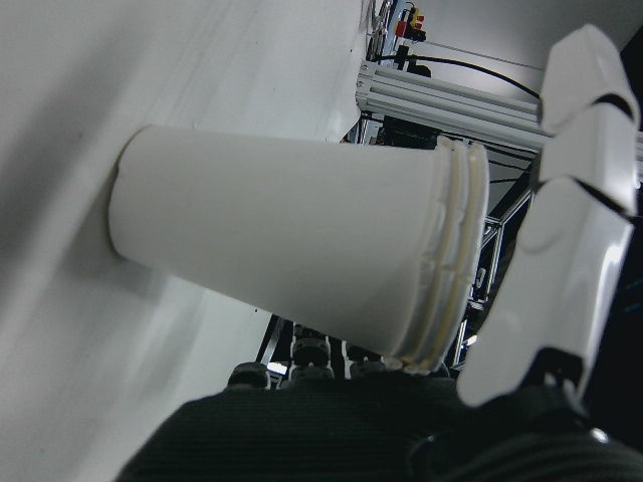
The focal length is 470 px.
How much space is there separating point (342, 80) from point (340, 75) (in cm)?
2.1

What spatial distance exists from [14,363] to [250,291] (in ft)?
0.233

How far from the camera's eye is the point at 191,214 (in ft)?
0.477

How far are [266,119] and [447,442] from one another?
266 mm

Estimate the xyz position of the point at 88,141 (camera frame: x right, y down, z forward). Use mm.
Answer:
(-70, -31, 140)

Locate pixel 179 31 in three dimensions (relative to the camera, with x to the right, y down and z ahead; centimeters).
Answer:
(-5.3, -7.8, 17.1)

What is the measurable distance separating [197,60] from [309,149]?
0.259 ft

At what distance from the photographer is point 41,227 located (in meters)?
0.130

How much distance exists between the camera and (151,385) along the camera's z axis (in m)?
0.245

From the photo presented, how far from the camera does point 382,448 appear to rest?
0.085m

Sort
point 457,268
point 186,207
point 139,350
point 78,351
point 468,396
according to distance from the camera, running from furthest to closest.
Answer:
point 139,350 → point 78,351 → point 186,207 → point 457,268 → point 468,396

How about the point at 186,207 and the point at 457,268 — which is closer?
the point at 457,268

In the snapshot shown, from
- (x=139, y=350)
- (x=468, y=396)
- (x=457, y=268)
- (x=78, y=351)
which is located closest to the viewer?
(x=468, y=396)

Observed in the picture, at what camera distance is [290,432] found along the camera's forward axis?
89 mm

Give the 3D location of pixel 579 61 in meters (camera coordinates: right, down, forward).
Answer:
(0.054, -0.039, 0.098)

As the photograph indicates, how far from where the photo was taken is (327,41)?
0.421 m

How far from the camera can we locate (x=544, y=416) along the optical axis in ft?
0.220

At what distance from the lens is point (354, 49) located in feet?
1.925

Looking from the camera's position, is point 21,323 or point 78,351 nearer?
point 21,323

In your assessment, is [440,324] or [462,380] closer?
[462,380]

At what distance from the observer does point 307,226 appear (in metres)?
0.133

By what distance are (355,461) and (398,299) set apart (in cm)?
5.4

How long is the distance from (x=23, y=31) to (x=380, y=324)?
0.115 meters
